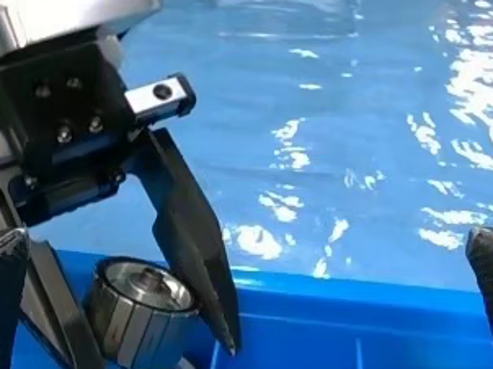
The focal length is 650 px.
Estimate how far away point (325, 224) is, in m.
0.397
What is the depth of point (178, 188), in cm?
20.6
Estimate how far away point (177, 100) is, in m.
0.208
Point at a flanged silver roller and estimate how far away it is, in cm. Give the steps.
Location: (141, 311)
Edge pixels: (86, 298), (188, 332)
Apparent size = sqrt((188 - 86)^2 + (332 - 298)^2) = 108 px
Physical size: about 3.0 cm
Depth = focal length * physical size / apparent size = 650 * 3.0 / 108 = 18.1 cm
